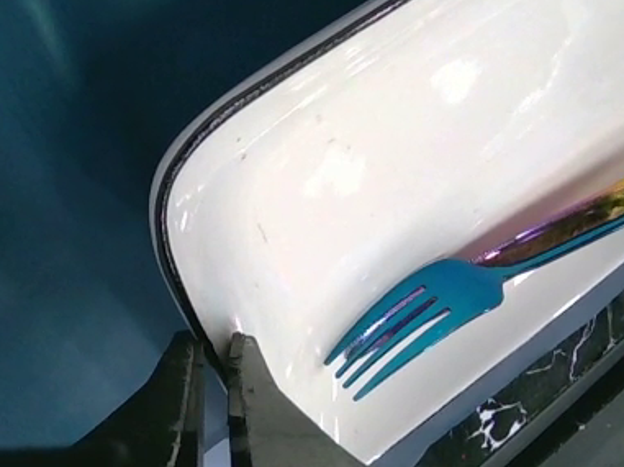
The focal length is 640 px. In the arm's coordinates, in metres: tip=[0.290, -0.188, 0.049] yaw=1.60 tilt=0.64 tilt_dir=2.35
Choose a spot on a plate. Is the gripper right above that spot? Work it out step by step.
Plate: pixel (565, 51)
Spot straight below the gripper: (160, 287)
Gap right in the picture ≈ 0.119 m
Gap up in the picture ≈ 0.061 m
Picture right, in the arm's axes = (cos(yaw), sin(yaw)) = (cos(1.60), sin(1.60)) = (-0.029, 1.000)
Picture up, in the arm's axes = (-sin(yaw), cos(yaw)) = (-1.000, -0.029)
Move = gap right · picture right + gap up · picture up = 0.119 · (-0.029, 1.000) + 0.061 · (-1.000, -0.029) = (-0.064, 0.117) m
Goal = tip + move = (0.290, -0.188) + (-0.064, 0.117) = (0.226, -0.071) m
Distance to move = √((-0.064)² + 0.117²) = 0.133 m
Lined up (within 0.02 m)? 0.133 ≥ 0.02, so no
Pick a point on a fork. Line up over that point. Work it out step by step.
Fork: pixel (449, 292)
Spot straight below the gripper: (160, 287)
Gap right in the picture ≈ 0.086 m
Gap up in the picture ≈ -0.011 m
Picture right, in the arm's axes = (cos(yaw), sin(yaw)) = (cos(1.60), sin(1.60)) = (-0.029, 1.000)
Picture up, in the arm's axes = (-sin(yaw), cos(yaw)) = (-1.000, -0.029)
Move = gap right · picture right + gap up · picture up = 0.086 · (-0.029, 1.000) + (-0.011) · (-1.000, -0.029) = (0.009, 0.086) m
Goal = tip + move = (0.290, -0.188) + (0.009, 0.086) = (0.299, -0.102) m
Distance to move = √(0.009² + 0.086²) = 0.086 m
Lined up to begin with (within 0.02 m)? 0.086 ≥ 0.02, so no
